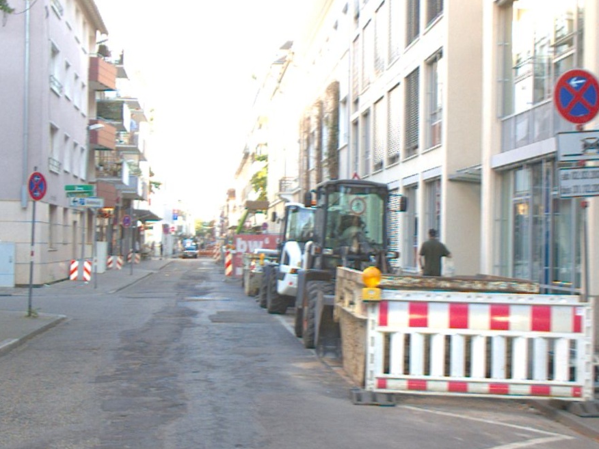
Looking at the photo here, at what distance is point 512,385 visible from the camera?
1086cm

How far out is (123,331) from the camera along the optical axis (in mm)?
18986

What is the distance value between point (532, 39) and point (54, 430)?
1493 cm

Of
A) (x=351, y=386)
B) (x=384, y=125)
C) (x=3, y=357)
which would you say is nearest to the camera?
(x=351, y=386)

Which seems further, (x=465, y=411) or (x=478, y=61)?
(x=478, y=61)

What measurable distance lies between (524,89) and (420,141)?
370 inches

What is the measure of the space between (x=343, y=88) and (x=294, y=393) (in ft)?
131

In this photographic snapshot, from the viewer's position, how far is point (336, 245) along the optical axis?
18091 millimetres

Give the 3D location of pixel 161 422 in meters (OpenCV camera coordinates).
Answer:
(-1.15, 1.58, 9.20)

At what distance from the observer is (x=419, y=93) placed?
32214mm

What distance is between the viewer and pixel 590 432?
9.42 metres

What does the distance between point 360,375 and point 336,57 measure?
1676 inches

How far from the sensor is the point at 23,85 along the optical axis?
37068 mm

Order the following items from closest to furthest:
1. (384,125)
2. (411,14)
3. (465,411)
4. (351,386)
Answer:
(465,411) < (351,386) < (411,14) < (384,125)

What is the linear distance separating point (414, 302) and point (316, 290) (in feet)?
20.1

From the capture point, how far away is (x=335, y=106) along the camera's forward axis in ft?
166

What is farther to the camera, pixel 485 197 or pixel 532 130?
pixel 485 197

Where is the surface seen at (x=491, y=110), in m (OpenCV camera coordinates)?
(4.10, -2.31, 23.60)

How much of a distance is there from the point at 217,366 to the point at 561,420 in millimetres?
4791

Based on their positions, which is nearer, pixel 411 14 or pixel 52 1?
pixel 411 14

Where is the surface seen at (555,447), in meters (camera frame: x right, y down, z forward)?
(1.98, 1.64, 8.55)

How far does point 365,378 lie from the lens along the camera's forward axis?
1246 cm

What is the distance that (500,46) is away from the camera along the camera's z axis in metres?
23.5
